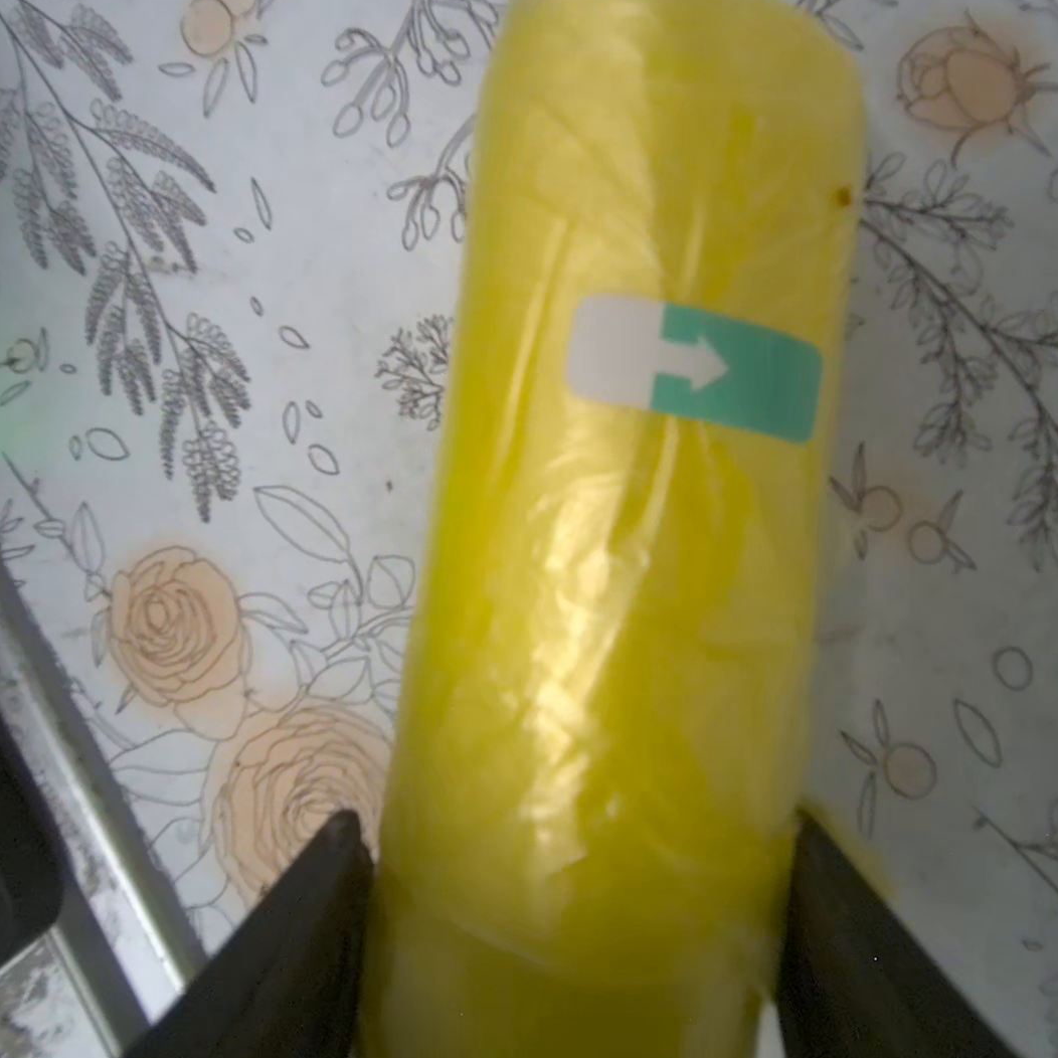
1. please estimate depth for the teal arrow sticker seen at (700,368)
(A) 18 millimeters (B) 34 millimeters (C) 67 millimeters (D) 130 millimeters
C
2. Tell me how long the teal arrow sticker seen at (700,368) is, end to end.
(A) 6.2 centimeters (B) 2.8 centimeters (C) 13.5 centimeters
B
